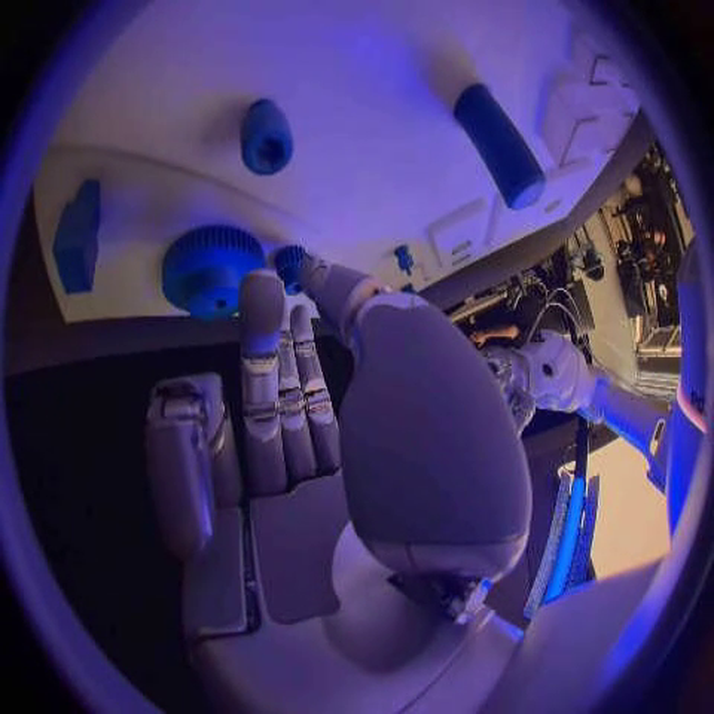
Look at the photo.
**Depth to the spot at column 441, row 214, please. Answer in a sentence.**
The z-distance from the camera to the spot at column 441, row 214 is 5.2in.

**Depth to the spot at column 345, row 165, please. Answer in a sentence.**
The z-distance from the camera to the spot at column 345, row 165 is 2.9in.

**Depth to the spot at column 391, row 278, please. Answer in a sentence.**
The z-distance from the camera to the spot at column 391, row 278 is 8.8in.

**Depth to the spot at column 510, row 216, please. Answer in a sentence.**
The z-distance from the camera to the spot at column 510, row 216 is 5.5in.

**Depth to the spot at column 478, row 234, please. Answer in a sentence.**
The z-distance from the camera to the spot at column 478, row 234 is 6.4in.

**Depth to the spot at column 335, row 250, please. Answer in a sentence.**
The z-distance from the camera to the spot at column 335, row 250 is 5.4in.

